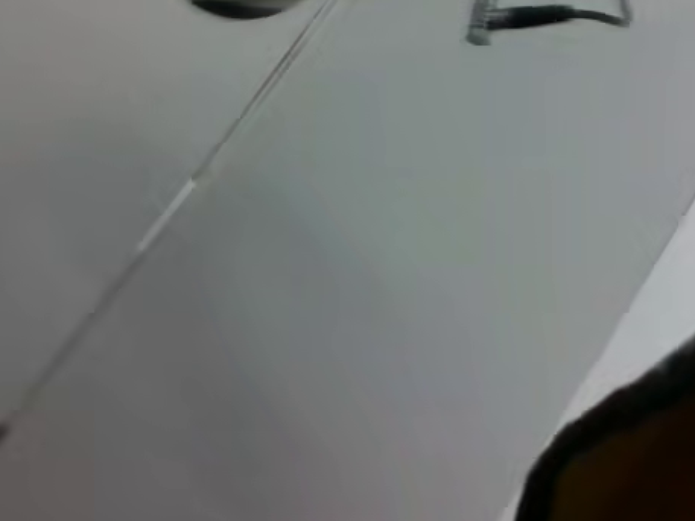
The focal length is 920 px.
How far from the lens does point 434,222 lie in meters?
0.698

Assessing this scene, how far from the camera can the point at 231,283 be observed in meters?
0.635

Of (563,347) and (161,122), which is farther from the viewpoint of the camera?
(563,347)

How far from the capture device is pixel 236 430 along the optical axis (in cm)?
64.4

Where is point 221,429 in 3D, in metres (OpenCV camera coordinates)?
(-0.086, 0.115, 0.639)

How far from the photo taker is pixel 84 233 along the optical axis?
596mm

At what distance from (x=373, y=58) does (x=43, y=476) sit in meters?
0.358

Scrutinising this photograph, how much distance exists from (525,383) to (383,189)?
0.205m

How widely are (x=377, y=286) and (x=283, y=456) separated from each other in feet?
0.457

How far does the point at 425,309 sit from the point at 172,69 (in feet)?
0.835

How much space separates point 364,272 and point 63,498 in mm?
250

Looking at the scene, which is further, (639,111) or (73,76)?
(639,111)

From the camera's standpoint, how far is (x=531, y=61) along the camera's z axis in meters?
0.725

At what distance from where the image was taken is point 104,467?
608 mm

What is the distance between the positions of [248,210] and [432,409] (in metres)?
0.214

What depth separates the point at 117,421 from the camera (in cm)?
61.0

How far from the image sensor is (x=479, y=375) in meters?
0.726

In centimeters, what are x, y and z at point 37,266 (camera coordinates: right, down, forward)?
(-19.2, 0.4, 58.7)

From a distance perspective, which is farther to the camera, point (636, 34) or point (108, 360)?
point (636, 34)

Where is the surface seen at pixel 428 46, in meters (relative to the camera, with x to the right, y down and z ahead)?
(0.060, -0.161, 0.686)

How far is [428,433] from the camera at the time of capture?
2.331ft
